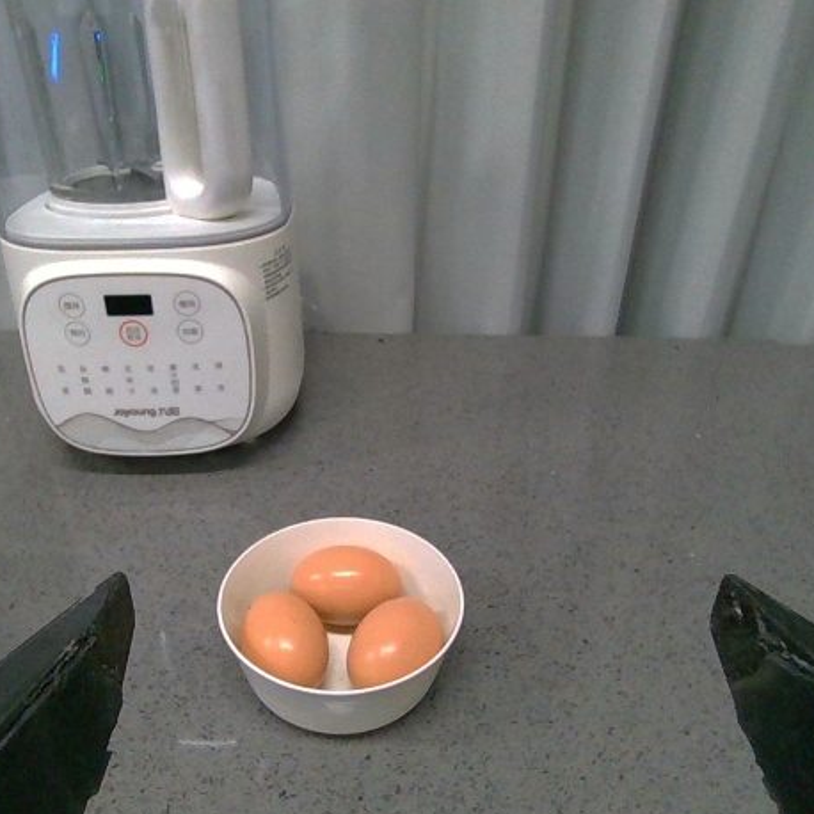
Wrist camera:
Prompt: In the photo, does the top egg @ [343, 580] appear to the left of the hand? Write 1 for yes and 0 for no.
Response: 1

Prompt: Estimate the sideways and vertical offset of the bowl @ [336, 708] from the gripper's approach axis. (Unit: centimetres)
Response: To line the gripper up with the bowl @ [336, 708] in its own frame, it should move 1.5 cm to the left and 18.7 cm down.

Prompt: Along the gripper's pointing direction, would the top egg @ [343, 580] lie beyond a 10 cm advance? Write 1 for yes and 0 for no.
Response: 1

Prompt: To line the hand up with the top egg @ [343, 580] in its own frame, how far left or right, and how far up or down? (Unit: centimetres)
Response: You'd move 1.3 cm to the left and 17.8 cm down.

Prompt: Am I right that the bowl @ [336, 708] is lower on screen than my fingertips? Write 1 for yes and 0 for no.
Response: 1.

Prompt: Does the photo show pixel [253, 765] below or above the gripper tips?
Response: Pixel [253, 765] appears below the gripper tips in the photo.

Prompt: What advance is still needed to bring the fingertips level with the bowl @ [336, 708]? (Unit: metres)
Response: Roughly 0.130 m.

